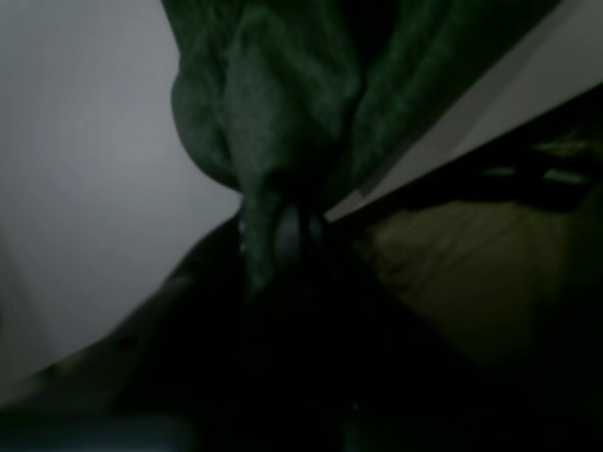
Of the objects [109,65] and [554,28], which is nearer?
[554,28]

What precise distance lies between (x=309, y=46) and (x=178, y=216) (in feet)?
0.471

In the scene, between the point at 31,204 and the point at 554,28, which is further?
the point at 31,204

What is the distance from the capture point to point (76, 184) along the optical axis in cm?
23.1

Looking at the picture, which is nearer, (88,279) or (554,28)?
(554,28)

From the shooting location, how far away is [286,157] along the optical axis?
11.1cm

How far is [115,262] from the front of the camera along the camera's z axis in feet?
0.799

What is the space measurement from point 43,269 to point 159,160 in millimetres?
152

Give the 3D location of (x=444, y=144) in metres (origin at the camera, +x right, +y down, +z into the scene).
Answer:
(0.061, -0.035, 0.151)

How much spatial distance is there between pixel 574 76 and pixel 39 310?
38.3cm

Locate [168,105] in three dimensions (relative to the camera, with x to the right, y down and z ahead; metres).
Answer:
(-0.078, -0.071, 0.197)

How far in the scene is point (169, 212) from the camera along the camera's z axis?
0.222 meters

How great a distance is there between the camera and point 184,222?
0.221 meters

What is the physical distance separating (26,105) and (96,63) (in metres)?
0.069

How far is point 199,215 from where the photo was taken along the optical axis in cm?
21.7

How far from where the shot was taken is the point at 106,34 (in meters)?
0.190

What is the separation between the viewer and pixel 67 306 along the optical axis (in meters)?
0.270
